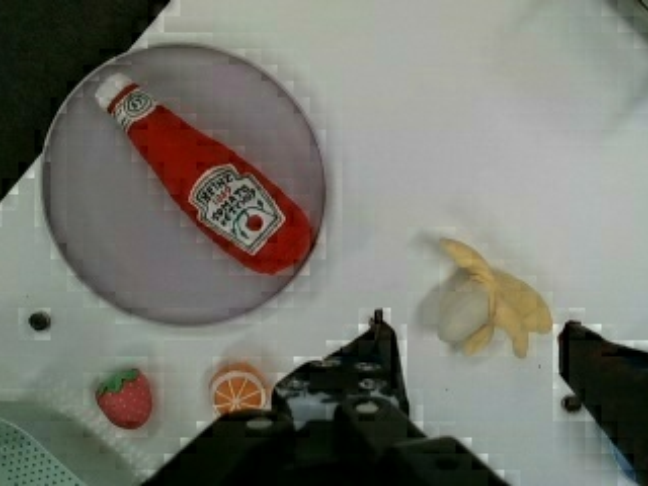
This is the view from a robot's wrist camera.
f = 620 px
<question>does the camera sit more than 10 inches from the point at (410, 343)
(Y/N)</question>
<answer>Y</answer>
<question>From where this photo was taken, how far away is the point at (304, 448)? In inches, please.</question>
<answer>The depth is 4.2 inches.</answer>
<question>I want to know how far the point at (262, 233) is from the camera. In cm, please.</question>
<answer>Close to 50.9 centimeters.</answer>
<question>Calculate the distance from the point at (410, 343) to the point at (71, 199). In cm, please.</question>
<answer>It's about 31.8 centimeters.</answer>
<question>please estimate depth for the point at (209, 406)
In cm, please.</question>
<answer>Looks like 56.7 centimeters.</answer>
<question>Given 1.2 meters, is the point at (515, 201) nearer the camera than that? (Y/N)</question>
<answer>Y</answer>
